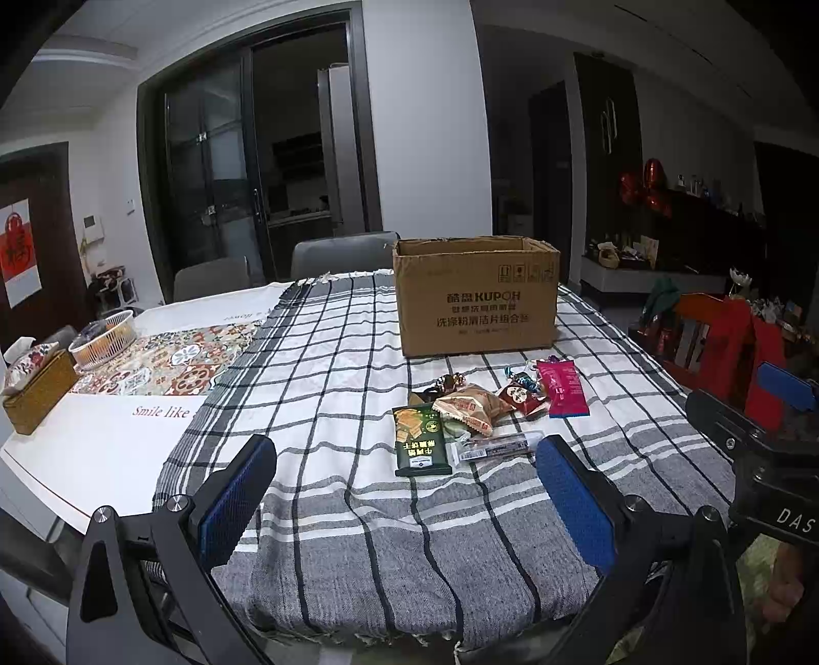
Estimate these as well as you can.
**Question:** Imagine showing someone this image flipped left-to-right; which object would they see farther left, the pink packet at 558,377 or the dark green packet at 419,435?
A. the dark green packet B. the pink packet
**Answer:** B

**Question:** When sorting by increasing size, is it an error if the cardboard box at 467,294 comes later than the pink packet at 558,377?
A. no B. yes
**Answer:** A

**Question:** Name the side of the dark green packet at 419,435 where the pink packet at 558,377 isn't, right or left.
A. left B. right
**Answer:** A

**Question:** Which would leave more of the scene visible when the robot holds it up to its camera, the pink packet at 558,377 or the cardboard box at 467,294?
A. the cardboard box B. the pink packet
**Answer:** B

